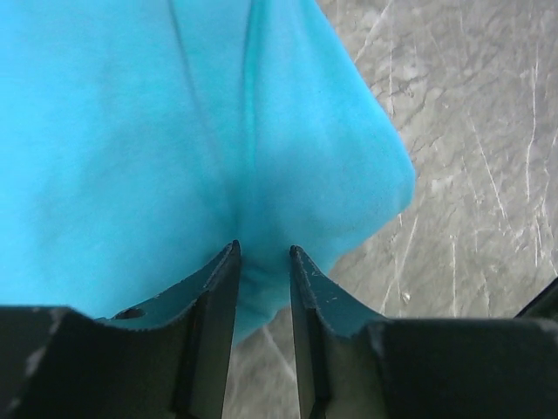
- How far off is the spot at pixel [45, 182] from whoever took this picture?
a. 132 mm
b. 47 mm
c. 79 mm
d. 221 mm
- a
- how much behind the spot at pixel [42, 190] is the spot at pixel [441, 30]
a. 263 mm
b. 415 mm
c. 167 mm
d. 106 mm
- d
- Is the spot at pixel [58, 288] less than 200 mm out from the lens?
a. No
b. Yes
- b
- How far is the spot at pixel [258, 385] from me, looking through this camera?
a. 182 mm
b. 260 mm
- a
